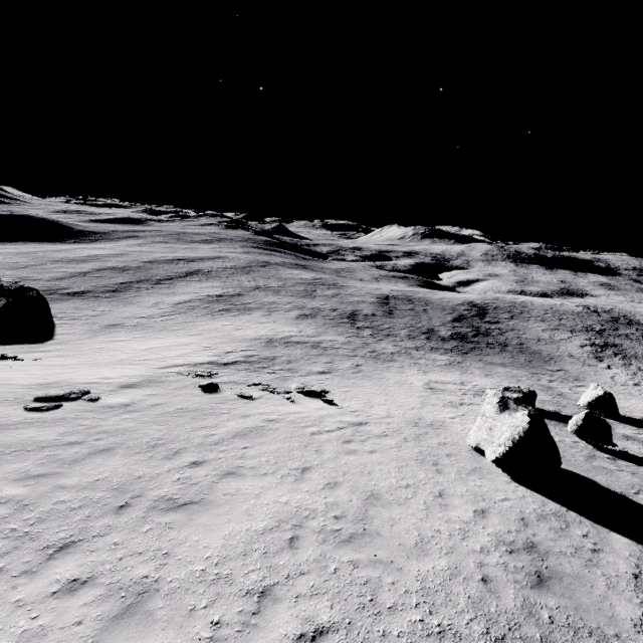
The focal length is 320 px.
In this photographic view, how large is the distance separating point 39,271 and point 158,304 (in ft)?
118

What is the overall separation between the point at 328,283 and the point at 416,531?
65.6m

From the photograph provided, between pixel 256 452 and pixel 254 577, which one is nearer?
pixel 254 577

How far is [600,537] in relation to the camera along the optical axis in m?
8.53

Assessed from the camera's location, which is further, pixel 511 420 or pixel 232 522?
pixel 511 420

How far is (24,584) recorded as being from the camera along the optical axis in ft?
18.2

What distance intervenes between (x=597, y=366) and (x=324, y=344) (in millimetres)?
36894

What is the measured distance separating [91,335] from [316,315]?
27.4 meters

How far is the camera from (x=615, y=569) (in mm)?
7520

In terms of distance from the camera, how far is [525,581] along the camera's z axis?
6840mm

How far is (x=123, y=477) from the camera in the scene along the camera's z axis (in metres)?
8.70

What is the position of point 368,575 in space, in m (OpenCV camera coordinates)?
(0.95, 5.14, 6.51)

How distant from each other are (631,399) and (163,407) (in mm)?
41654

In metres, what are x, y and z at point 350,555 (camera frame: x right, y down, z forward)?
(0.62, 5.05, 6.95)

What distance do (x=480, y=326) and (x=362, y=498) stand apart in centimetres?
5132

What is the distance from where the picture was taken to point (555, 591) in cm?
670

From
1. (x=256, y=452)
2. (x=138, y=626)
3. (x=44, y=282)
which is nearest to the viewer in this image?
(x=138, y=626)

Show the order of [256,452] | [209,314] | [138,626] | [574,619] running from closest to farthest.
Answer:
1. [138,626]
2. [574,619]
3. [256,452]
4. [209,314]

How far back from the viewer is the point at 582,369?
40.7m

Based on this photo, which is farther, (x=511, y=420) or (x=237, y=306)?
(x=237, y=306)

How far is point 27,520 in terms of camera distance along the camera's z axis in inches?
271

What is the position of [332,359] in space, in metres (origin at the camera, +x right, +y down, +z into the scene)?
(0.94, 3.35, 28.55)

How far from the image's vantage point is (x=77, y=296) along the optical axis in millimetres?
52156
